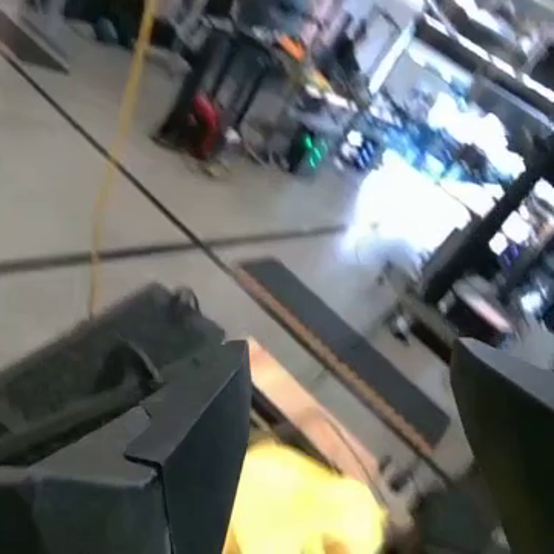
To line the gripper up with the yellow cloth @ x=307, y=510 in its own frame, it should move 0.7 centimeters left and 30.0 centimeters down.
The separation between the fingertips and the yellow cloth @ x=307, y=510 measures 39.9 centimeters.
